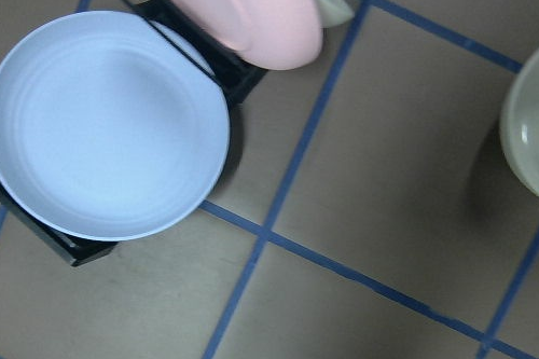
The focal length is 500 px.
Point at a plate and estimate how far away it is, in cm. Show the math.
Pixel: (107, 130)
Edges: (12, 51), (192, 210)
Span in pixels = sqrt((192 - 12)^2 + (210 - 51)^2) = 240 px
Actual span: about 20.1 cm
Depth = focal length * actual span / span in pixels = 500 * 20.1 / 240 = 41.9 cm
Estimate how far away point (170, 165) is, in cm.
45.7
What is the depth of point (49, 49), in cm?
43.1
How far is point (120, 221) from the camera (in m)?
0.438
